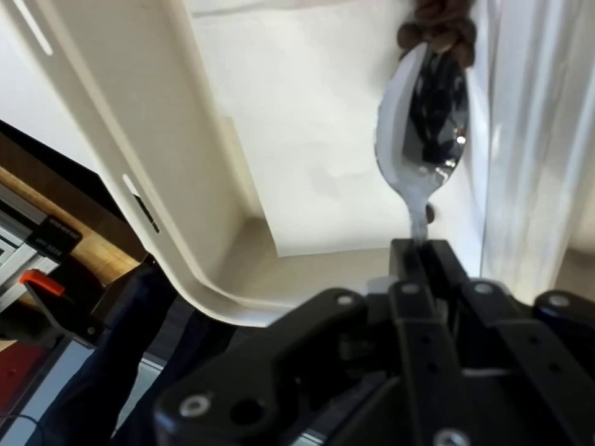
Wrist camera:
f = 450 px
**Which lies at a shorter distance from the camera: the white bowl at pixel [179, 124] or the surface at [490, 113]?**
the surface at [490, 113]

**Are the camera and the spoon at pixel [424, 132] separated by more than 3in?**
yes

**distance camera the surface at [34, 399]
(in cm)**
around 269.0cm

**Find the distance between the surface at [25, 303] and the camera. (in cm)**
around 60.8cm

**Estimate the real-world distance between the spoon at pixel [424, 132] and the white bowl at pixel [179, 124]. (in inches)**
around 4.1in

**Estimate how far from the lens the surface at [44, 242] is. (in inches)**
around 18.6in

